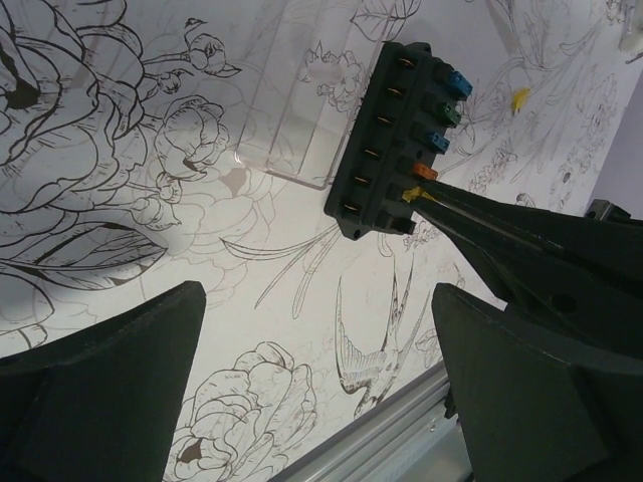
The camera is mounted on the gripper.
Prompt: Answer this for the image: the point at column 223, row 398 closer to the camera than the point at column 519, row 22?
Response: Yes

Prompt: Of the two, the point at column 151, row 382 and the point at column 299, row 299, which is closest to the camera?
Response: The point at column 151, row 382

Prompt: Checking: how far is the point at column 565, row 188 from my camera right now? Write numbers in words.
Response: Fifty-one centimetres

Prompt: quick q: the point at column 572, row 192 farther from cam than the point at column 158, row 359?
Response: Yes

